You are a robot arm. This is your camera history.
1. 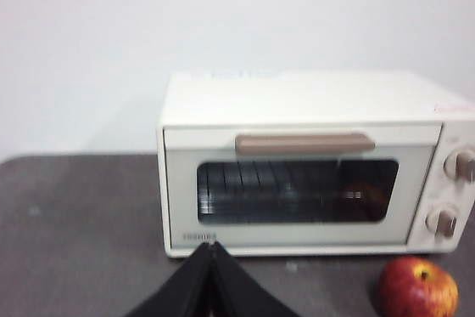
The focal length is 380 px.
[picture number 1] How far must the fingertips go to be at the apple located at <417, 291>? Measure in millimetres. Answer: 341
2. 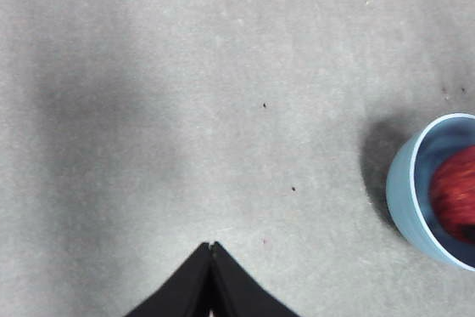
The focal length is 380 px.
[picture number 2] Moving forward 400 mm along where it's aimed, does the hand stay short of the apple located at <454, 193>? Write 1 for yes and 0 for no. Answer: 0
